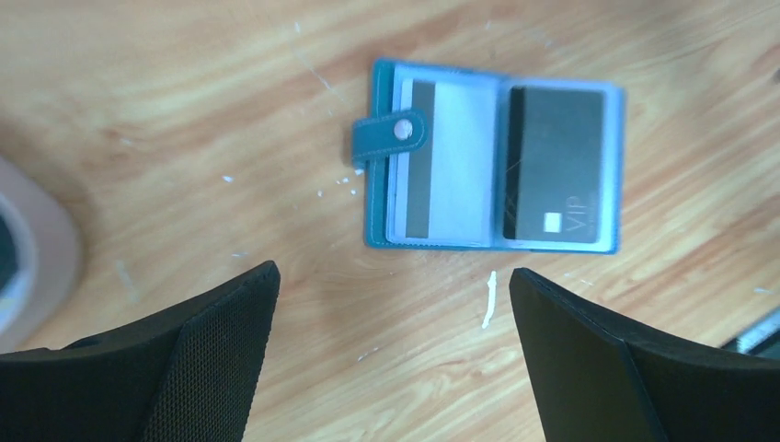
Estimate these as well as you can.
Prompt: Where the white credit card located at <440, 177> currently is, that's where the card holder located at <488, 149> should go; what's the move in the camera's left/right, up/down and forward/back directions?
a. 2.8 centimeters to the left; 1.6 centimeters down; 0.5 centimeters back b. 2.8 centimeters to the right; 1.6 centimeters down; 0.5 centimeters back
Response: a

Prompt: Is the card holder located at <488, 149> too wide for the fingers, given they open to 5 centimeters?
a. No b. Yes
Response: b

